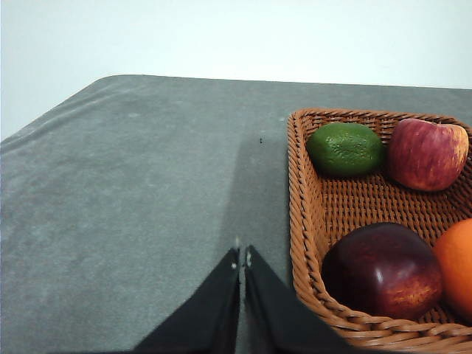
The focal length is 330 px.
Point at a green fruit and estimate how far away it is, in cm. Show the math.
Location: (343, 149)
Edge pixels: (345, 123), (345, 176)
Apparent span = 176 - 123 = 53 px
Physical span: about 5.6 cm
Distance = focal length * physical span / apparent span = 330 * 5.6 / 53 = 34.9 cm
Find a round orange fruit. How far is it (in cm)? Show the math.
Location: (453, 247)
Edge pixels: (452, 225), (452, 308)
Apparent span = 308 - 225 = 83 px
Physical span: about 5.5 cm
Distance = focal length * physical span / apparent span = 330 * 5.5 / 83 = 21.9 cm
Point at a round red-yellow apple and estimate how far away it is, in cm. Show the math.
Location: (426, 155)
Edge pixels: (421, 189), (432, 122)
Apparent span = sqrt((432 - 421)^2 + (189 - 122)^2) = 68 px
Physical span: about 6.5 cm
Distance = focal length * physical span / apparent span = 330 * 6.5 / 68 = 31.5 cm
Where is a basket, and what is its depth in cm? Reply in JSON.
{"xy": [328, 206], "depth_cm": 32.7}
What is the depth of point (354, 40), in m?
0.67
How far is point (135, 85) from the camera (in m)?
0.68
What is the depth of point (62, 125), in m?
0.51
